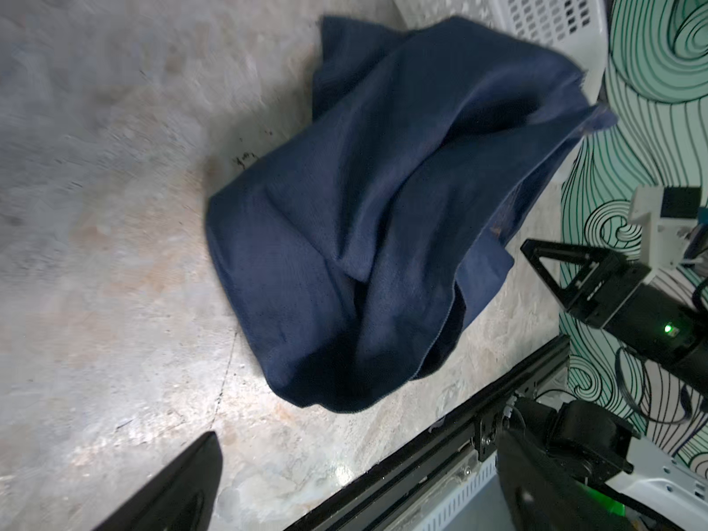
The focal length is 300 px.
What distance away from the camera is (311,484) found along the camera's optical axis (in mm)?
271

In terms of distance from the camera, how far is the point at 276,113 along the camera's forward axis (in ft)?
0.781

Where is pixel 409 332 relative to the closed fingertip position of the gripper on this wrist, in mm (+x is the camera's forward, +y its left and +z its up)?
(109, -36, 9)

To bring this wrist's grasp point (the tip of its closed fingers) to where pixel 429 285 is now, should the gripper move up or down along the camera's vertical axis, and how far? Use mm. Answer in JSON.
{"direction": "up", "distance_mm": 40}

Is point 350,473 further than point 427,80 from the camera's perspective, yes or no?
Yes

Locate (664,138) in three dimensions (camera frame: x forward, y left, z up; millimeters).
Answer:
(551, -588, 225)

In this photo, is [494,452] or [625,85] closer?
[494,452]

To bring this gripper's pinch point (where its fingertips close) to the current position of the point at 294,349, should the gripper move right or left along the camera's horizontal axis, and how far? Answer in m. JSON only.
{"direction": "left", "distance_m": 0.051}

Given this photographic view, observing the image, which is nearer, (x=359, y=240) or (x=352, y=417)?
(x=359, y=240)

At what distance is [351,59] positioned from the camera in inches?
10.07

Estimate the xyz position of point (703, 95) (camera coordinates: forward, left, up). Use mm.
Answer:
(509, -611, 279)

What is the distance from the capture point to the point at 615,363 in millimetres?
599

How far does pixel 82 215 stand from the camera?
0.172m

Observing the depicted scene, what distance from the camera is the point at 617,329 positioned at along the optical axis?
0.282 m

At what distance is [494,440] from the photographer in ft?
1.444

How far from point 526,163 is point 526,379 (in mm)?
477

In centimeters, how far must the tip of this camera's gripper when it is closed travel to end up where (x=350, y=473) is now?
25.1

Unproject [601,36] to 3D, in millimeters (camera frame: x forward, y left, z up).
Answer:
(402, -338, 292)

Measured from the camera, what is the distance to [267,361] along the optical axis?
228mm

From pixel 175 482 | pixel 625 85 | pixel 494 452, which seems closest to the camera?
pixel 175 482

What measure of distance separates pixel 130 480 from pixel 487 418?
1.400 feet

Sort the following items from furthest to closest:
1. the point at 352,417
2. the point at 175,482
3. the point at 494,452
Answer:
the point at 494,452 > the point at 352,417 > the point at 175,482

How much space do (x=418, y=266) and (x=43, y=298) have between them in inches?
8.35

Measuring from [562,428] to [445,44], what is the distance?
1.499 ft

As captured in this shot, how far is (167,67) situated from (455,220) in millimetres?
203

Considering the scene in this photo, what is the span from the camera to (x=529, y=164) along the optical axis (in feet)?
0.530

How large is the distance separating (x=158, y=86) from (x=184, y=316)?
13.9cm
